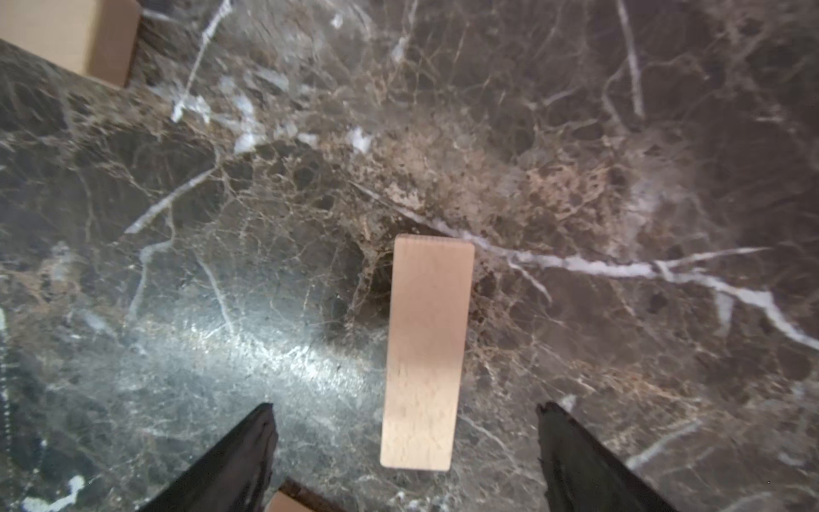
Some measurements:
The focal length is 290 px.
What's the horizontal offset of the plank at pixel x=433, y=262 from the tool tip in this view? Round it. Answer in a sentence.
The arm's lateral step to align the jaws with the plank at pixel x=433, y=262 is 1 centimetre to the right.

What's the move from fingertips to the block at pixel x=81, y=34, per gripper axis? Round it. Answer in a sentence.
In the tool frame, the block at pixel x=81, y=34 is offset from the fingertips by 10 centimetres to the left, 11 centimetres up and 5 centimetres forward.

How far must the end effector move forward until its tips are level with the plank at pixel x=433, y=262? Round it. Answer in a sentence.
Moving straight along its axis, the tool tip reaches the level of the plank at pixel x=433, y=262 after 3 centimetres.

vertical offset of the plank at pixel x=433, y=262 from the tool axis in the gripper's frame? Round it. Answer in a sentence.
Measured in the wrist cam image, the plank at pixel x=433, y=262's vertical distance from the end effector's aim line is 4 centimetres up.

